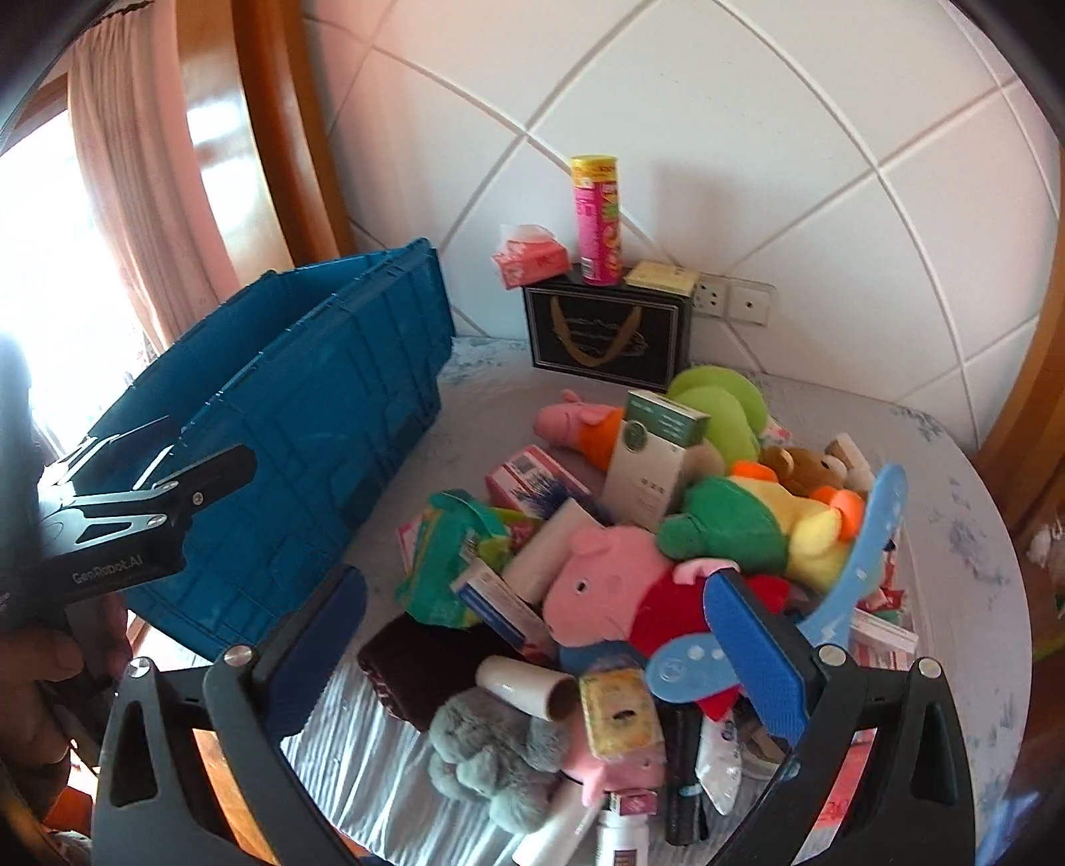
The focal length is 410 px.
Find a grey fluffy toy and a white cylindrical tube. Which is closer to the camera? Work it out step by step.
Grey fluffy toy: pixel (500, 756), depth ~ 27.9 cm
White cylindrical tube: pixel (534, 569), depth ~ 36.2 cm
Depths: 27.9 < 36.2
Answer: grey fluffy toy
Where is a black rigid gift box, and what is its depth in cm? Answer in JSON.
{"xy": [626, 335], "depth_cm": 61.8}
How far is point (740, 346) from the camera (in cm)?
68.7
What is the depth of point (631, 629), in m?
0.285
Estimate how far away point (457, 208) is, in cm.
71.0
